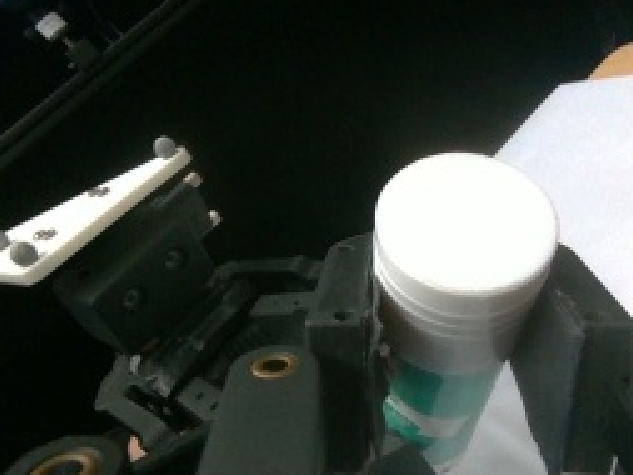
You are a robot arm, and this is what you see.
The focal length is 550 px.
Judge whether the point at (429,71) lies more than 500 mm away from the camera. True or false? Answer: True.
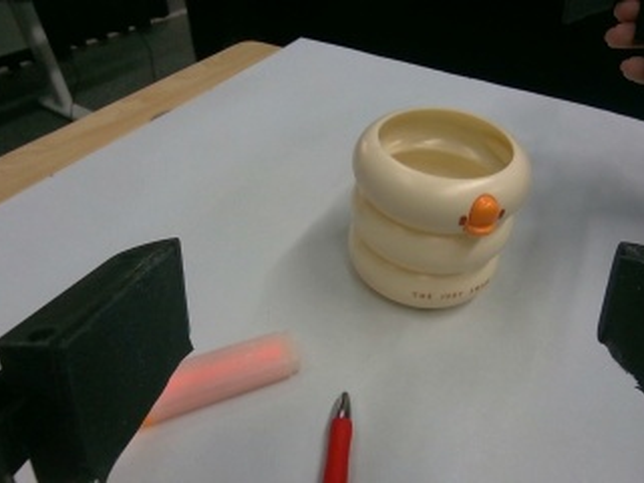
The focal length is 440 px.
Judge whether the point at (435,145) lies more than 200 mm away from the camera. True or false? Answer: True.
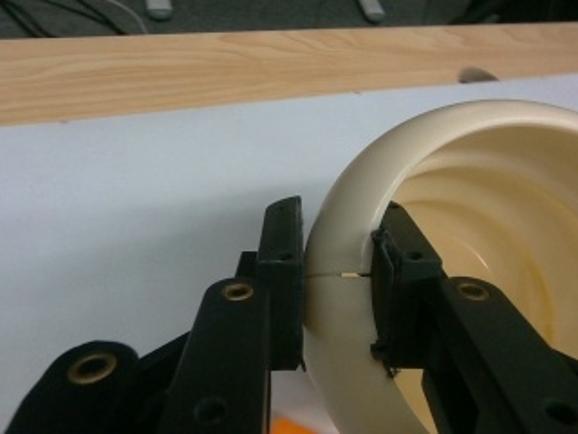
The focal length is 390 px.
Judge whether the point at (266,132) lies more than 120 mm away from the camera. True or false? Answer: True.
